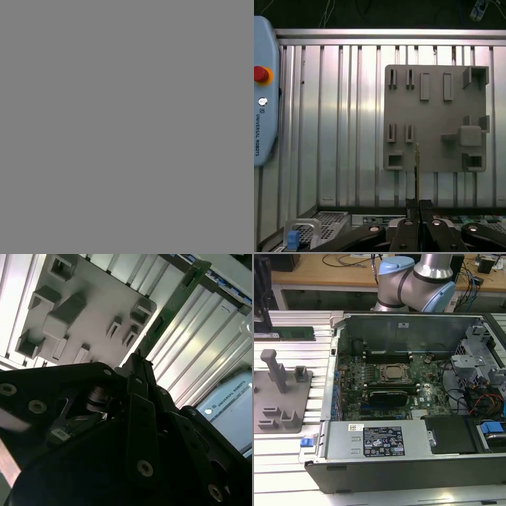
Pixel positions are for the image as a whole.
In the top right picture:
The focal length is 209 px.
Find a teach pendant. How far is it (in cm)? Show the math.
Location: (254, 89)
Edge pixels: (258, 16), (258, 166)
Apparent size = 166 − 16 = 150 px
True size ≈ 29.4 cm
Distance = focal length × true size ÷ apparent size = 209 × 29.4 ÷ 150 = 41.0 cm
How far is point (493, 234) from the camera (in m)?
0.102
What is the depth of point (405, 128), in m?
0.419
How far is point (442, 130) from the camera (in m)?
0.420
